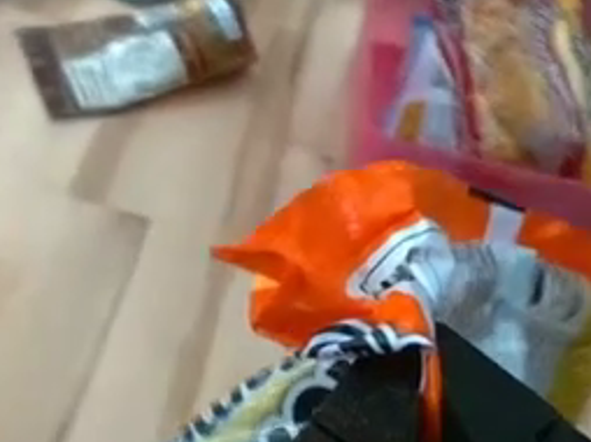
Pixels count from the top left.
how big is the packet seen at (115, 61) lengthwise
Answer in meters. Somewhere around 0.121 m.
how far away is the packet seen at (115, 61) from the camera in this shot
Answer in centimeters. Approximately 42.4 cm.
